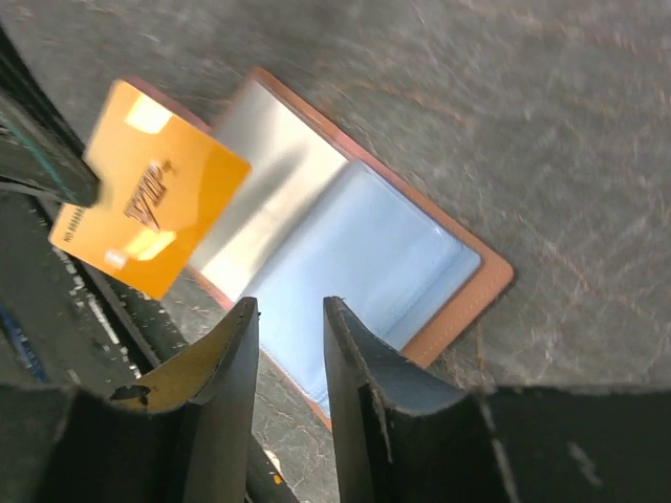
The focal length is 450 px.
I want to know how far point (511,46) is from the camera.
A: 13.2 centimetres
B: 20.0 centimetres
B
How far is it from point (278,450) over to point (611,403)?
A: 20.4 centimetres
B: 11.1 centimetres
A
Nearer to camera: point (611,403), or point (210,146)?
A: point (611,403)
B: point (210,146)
A
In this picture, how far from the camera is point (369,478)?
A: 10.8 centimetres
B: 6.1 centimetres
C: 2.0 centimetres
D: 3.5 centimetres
B
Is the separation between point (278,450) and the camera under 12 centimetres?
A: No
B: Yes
A
